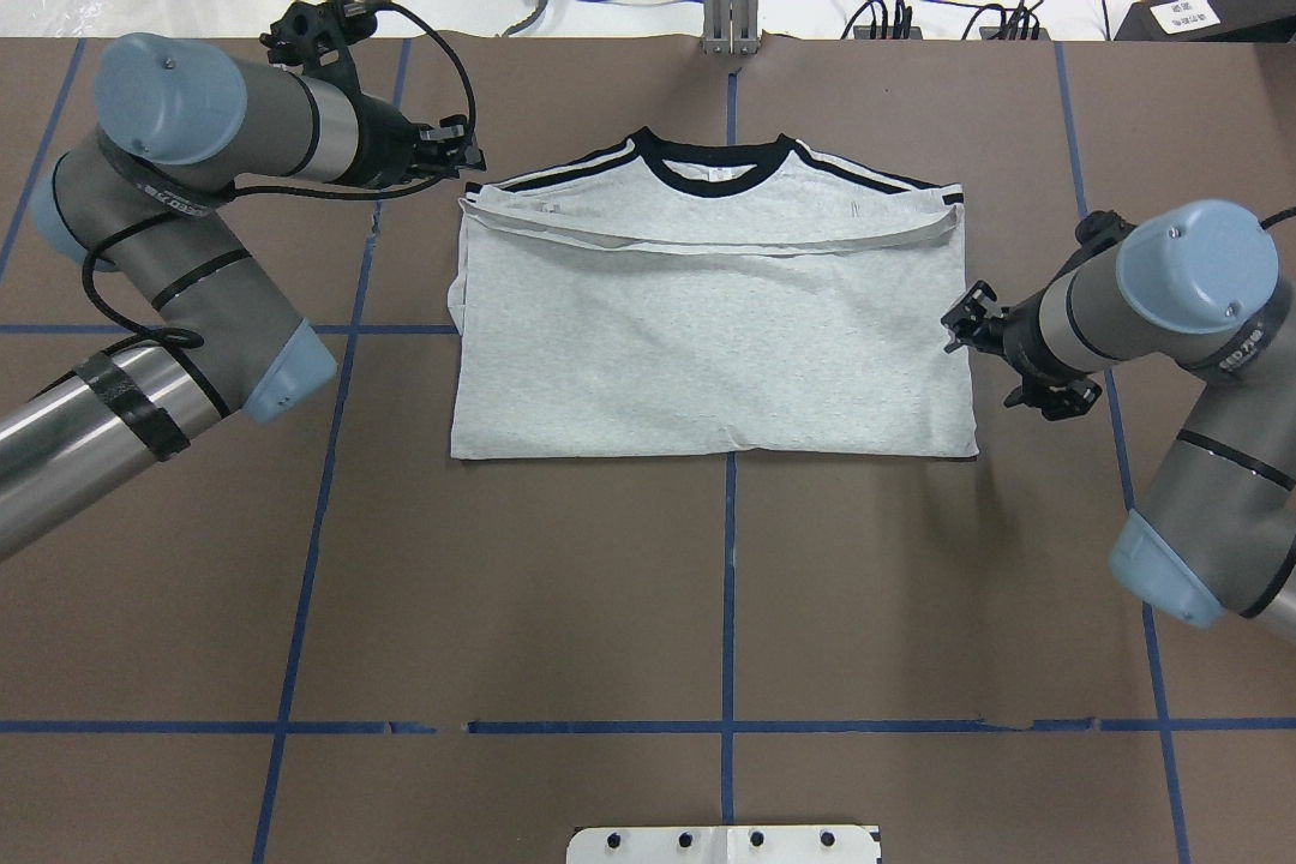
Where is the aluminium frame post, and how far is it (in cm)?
(731, 27), 99.1 cm
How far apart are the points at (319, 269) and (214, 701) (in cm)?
45.5
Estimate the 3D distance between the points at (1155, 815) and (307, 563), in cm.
81.0
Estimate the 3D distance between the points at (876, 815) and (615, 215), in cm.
66.2
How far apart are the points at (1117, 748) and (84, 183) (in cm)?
91.4
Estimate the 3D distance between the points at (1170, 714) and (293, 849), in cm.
78.0
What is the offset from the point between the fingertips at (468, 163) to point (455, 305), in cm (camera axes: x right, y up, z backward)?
-3.5, -12.9, -6.3
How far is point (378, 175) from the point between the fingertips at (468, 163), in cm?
15.9
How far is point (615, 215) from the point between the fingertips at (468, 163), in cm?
16.8
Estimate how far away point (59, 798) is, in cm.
72.8
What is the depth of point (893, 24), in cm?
113.6
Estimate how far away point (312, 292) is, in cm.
91.0
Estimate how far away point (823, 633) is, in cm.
79.0
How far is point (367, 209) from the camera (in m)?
0.942
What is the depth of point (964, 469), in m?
0.849
